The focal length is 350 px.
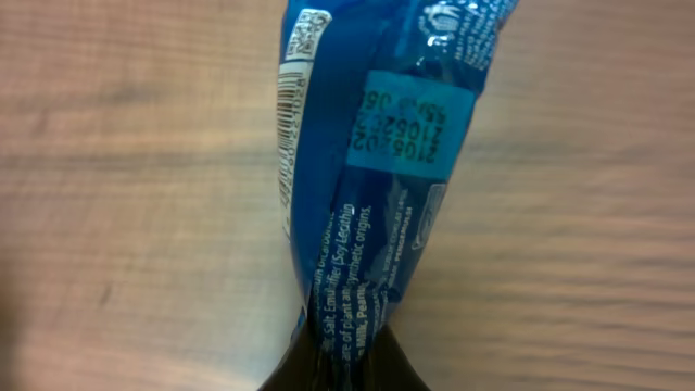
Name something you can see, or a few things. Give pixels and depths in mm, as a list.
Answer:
- blue packet (369, 162): 60 mm

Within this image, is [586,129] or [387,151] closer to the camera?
[387,151]

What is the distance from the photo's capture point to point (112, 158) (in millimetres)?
149

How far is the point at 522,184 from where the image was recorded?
0.141m

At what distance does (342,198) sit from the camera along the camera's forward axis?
0.203ft

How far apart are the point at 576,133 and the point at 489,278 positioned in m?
0.068

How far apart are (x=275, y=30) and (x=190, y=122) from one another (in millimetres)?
50

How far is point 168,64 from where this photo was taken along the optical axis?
14.2cm

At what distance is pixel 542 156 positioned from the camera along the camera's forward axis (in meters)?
0.139

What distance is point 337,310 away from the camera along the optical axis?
6.6 cm

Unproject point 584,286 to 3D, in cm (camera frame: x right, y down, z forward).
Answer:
(10.1, 3.9, 14.6)

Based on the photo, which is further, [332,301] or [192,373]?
[192,373]

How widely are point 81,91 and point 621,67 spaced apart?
21.5 centimetres

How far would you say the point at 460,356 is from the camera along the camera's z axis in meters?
0.154

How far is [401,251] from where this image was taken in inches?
2.60

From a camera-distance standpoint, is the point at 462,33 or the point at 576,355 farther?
the point at 576,355

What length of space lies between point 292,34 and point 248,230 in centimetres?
9.7

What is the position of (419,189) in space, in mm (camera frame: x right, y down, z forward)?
(13, -1, 63)
